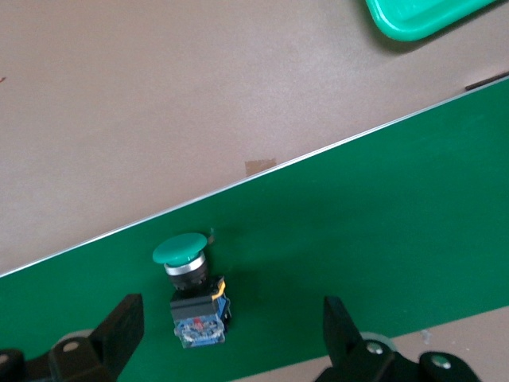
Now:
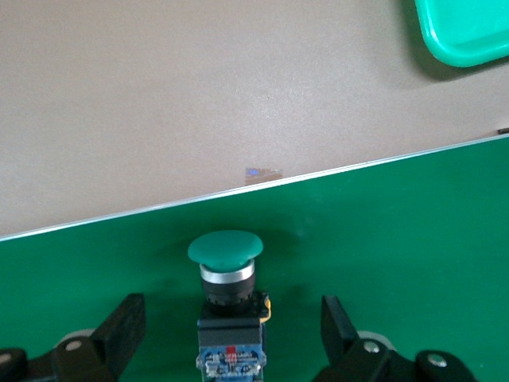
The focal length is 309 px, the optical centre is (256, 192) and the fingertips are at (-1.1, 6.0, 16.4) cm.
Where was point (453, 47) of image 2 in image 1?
[404, 23]
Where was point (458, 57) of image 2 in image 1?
[409, 32]
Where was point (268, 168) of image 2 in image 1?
[263, 158]
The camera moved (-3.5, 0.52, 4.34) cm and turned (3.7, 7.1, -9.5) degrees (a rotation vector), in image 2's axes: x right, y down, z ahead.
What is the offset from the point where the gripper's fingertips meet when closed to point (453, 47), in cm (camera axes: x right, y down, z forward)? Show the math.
In image 1: (404, 23)
Lens distortion: small
Without the rotation = (404, 23) rotated by (-3.7, -7.1, 9.5) degrees = (378, 77)
Parallax in x = 378 - 453 = -75 px
Pixels from centre = 378 - 256 = 122 px
Depth = (focal length × move right - pixels from centre × move ahead) / parallax = (309 × (-3.5) - 122 × 4.34) / (-75) = (-1081.5 - 529.48) / (-75) = -1610.98 / (-75) = 21.5 cm
Right of the camera ≈ 13.9 cm
Down from the camera ≈ -10.2 cm
Offset = (right, down, depth) - fingertips = (13.9, -10.2, 21.5) - (-1.1, 6.0, 16.4) = (15.0, -16.2, 5.1) cm
Would closing now pinch that exact spot? no
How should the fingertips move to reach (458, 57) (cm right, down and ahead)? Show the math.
In image 1: (409, 32)
Lens distortion: small
Without the rotation = (409, 32) rotated by (-3.7, -7.1, 9.5) degrees = (381, 86)
Parallax in x = 381 - 458 = -77 px
Pixels from centre = 381 - 256 = 125 px
Depth = (focal length × move right - pixels from centre × move ahead) / parallax = (309 × (-3.5) - 125 × 4.34) / (-77) = (-1081.5 - 542.5) / (-77) = -1624 / (-77) = 21.1 cm
Right of the camera ≈ 14.0 cm
Down from the camera ≈ -9.3 cm
Offset = (right, down, depth) - fingertips = (14.0, -9.3, 21.1) - (-1.1, 6.0, 16.4) = (15.1, -15.3, 4.7) cm
Would closing now pinch that exact spot? no
